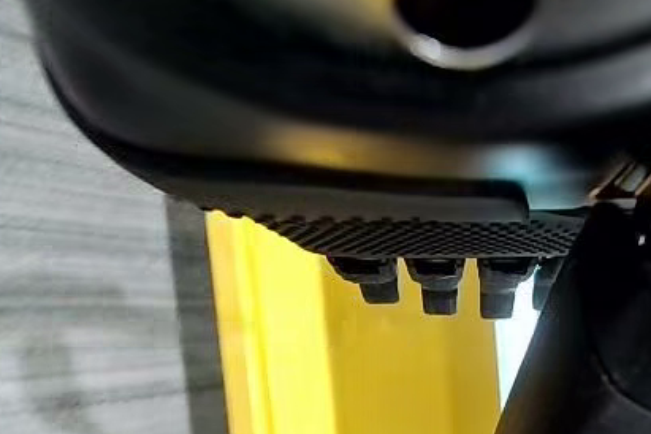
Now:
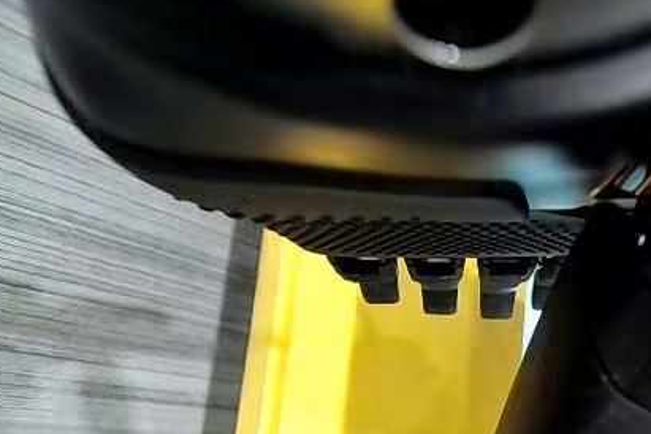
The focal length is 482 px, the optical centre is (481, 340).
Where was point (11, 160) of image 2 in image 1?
out of view
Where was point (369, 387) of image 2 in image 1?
[354, 348]
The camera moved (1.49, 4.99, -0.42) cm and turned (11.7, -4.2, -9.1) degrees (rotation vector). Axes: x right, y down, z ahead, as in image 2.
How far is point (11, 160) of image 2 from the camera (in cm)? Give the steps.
Match in image 1: out of view, so can't triangulate
Depth by eye ≈ 47.8 cm
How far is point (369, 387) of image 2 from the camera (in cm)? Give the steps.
Match in image 1: (354, 348)
Lens distortion: small
Without the rotation = (354, 348) rotated by (-11.7, 4.2, 9.1) degrees = (381, 429)
Shift in y = 429 − 387 = 42 px
Pixels from centre = 429 − 340 = 89 px
Depth = (focal length × move down − pixels from centre × move ahead) ÷ shift = (482 × 4.99 − 89 × (-0.42)) ÷ 42 = (2405.18 − (-37.38)) ÷ 42 = 2442.56 ÷ 42 = 58.2 cm
